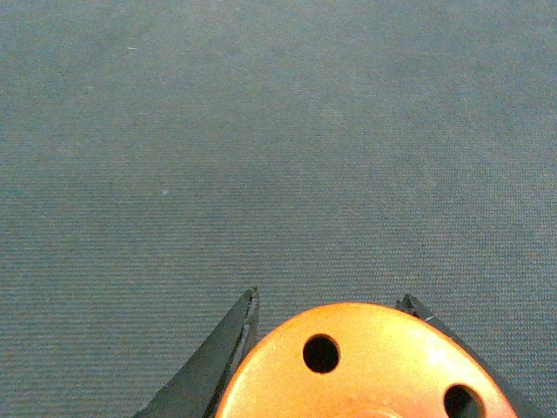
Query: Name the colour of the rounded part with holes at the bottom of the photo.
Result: orange
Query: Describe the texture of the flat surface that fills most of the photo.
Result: fine woven or ribbed texture
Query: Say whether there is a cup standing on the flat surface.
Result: No, there is no cup on the surface.
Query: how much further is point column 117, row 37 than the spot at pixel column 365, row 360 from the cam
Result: 21.9 cm
